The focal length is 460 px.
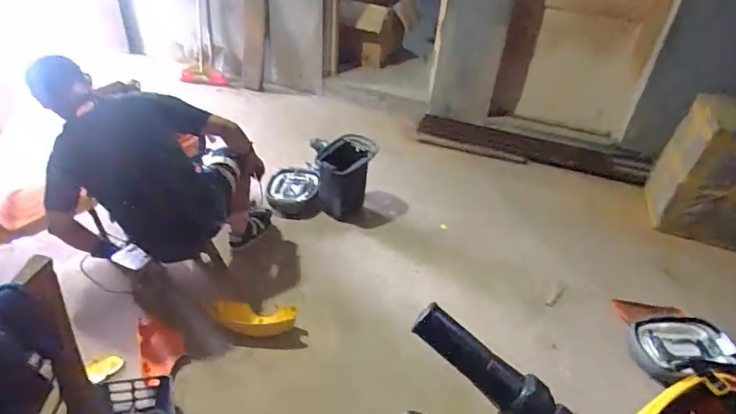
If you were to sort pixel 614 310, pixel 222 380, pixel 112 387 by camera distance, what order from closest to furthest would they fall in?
pixel 112 387, pixel 222 380, pixel 614 310

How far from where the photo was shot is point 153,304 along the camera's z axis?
5.993 feet

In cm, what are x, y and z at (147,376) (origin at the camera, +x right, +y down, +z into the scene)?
(-72.5, 56.2, 152.8)

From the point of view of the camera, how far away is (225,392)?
166.4cm

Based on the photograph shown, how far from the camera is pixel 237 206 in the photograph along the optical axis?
6.844ft

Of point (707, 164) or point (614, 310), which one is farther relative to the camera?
point (707, 164)

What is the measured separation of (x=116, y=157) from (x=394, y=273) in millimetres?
1308

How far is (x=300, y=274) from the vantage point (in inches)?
89.22

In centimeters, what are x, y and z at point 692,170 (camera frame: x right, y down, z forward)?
(165.1, -18.6, 230.6)

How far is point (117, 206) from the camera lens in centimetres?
177.8

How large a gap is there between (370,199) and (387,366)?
98.5 cm

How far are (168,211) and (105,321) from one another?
47.5 centimetres

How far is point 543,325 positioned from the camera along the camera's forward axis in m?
1.95

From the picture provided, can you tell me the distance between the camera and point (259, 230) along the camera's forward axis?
228.6 cm

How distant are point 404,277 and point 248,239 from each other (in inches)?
30.78

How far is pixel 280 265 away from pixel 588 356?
4.673 ft

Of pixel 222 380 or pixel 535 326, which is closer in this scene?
pixel 222 380

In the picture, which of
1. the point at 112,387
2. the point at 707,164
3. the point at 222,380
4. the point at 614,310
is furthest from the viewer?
the point at 707,164

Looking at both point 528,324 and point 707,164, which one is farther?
point 707,164

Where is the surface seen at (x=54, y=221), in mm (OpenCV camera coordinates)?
(-1187, 57, 1768)

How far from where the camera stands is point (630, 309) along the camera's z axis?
6.257 feet

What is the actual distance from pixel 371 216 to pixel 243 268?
2.236 ft

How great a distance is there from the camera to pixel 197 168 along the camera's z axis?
1867 mm
